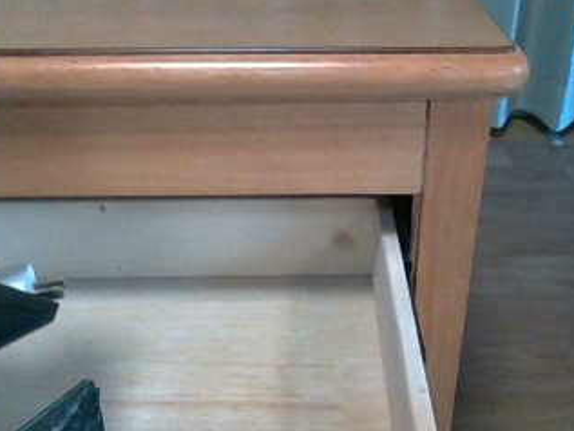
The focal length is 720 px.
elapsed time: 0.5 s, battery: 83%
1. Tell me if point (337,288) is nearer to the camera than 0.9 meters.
yep
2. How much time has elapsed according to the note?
0.5 s
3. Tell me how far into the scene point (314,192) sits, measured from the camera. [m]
about 0.440 meters
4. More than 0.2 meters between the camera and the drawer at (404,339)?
yep
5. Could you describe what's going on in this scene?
A piece of brown furniture with a rounded top edge stands on a dark floor, with a pale compartment pulled open beneath its top. Dark gripper parts and a small shiny item show at the left edge. Some bluish fabric hangs in the upper right background.
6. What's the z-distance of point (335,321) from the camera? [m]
about 0.489 meters
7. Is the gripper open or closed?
It looks open.
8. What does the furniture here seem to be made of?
It seems to be made of wood.
